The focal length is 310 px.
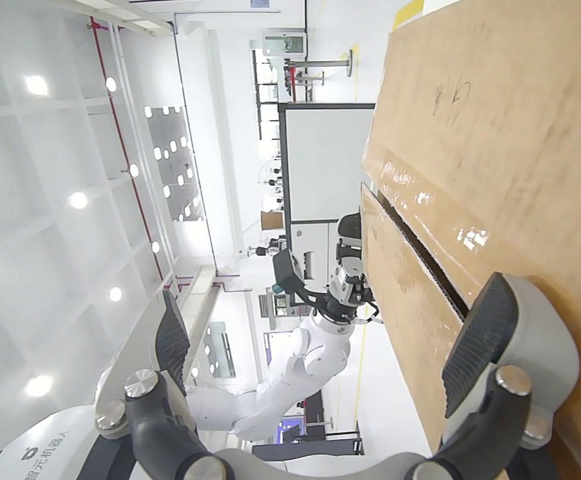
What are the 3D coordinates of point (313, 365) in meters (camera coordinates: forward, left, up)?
(0.514, -0.038, -0.222)

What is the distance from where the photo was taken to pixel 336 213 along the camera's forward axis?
1031mm

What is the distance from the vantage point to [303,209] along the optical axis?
101.9 cm

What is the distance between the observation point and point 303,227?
104.8 centimetres

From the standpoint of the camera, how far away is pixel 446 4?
0.496 m

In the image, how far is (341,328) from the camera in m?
0.497

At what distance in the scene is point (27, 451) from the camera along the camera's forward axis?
387mm

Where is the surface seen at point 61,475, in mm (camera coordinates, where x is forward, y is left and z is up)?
(353, 268, -274)

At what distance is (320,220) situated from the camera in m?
1.036

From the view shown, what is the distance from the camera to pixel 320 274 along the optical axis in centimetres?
114.6

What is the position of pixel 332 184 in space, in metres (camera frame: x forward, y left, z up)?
(0.991, -0.131, 0.161)

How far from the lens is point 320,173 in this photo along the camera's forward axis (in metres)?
0.976
